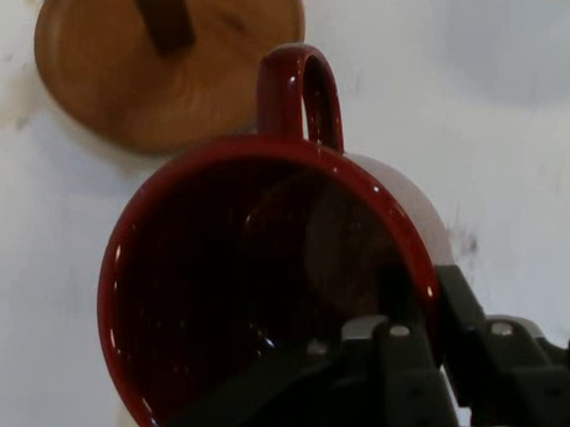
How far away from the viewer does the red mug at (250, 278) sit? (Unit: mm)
Approx. 251 mm
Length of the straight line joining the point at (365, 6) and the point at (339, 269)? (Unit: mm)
Approx. 224 mm
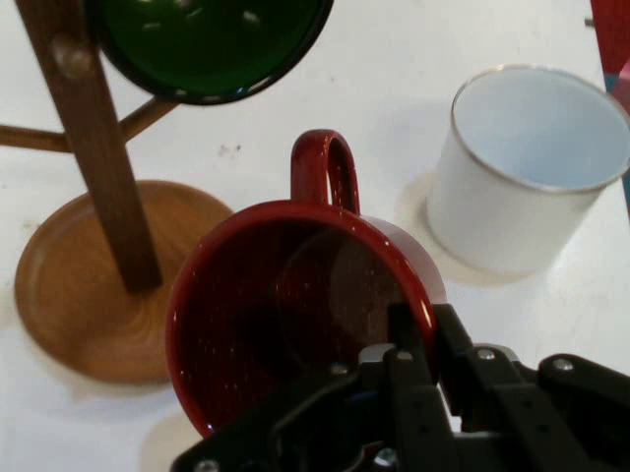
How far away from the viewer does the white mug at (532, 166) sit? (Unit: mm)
Approx. 354 mm
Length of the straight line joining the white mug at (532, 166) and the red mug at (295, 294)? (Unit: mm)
Approx. 186 mm
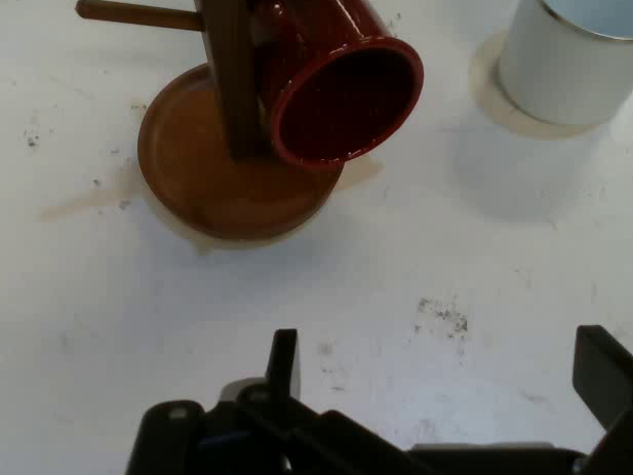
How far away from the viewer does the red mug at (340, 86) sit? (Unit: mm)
Approx. 431 mm
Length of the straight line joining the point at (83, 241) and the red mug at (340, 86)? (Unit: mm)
Approx. 207 mm
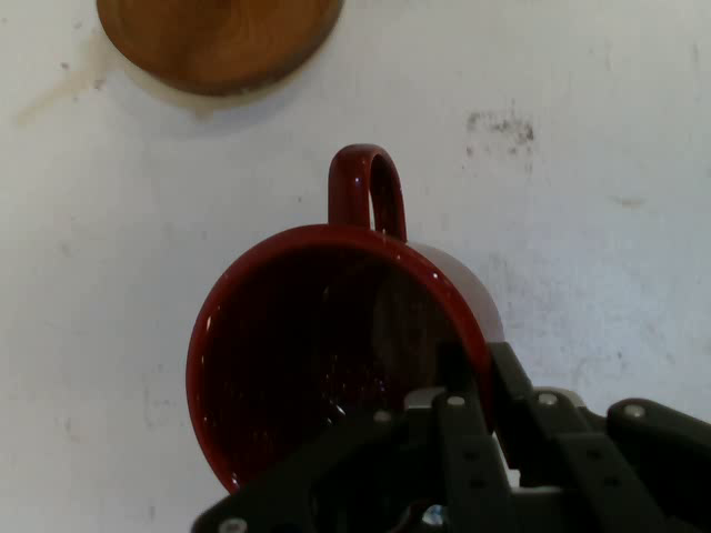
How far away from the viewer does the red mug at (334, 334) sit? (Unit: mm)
Approx. 251 mm
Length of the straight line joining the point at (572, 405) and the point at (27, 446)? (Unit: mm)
Approx. 310 mm
